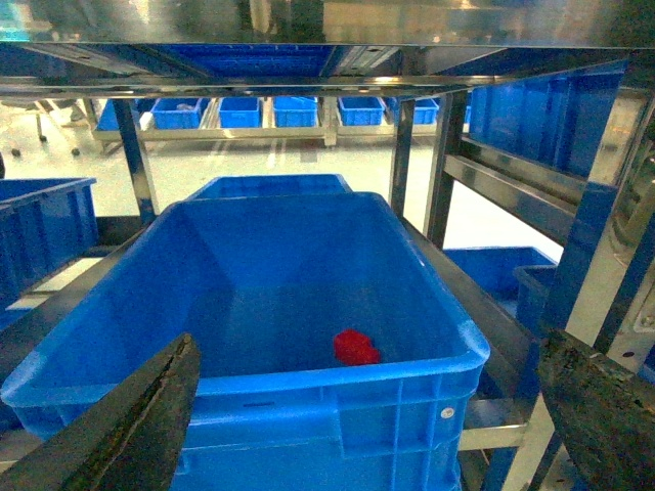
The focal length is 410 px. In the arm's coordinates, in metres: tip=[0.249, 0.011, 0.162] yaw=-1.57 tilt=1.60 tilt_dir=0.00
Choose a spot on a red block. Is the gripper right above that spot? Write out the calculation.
Red block: pixel (355, 347)
Spot straight below the gripper: below the picture
Offset right in the picture ~ 0.015 m
Offset up in the picture ~ 0.319 m
Picture right, in the arm's axes = (cos(yaw), sin(yaw)) = (cos(-1.57), sin(-1.57)) = (0.001, -1.000)
Picture up, in the arm's axes = (-sin(yaw), cos(yaw)) = (1.000, 0.001)
Move = offset right * picture right + offset up * picture up = 0.015 * (0.001, -1.000) + 0.319 * (1.000, 0.001) = (0.319, -0.015) m
New position = tip + move = (0.249, 0.011) + (0.319, -0.015) = (0.568, -0.004) m
Distance to move = sqrt(0.319**2 + (-0.015)**2) = 0.319 m
Lined up (within 0.02 m)? 0.319 >= 0.02, so no
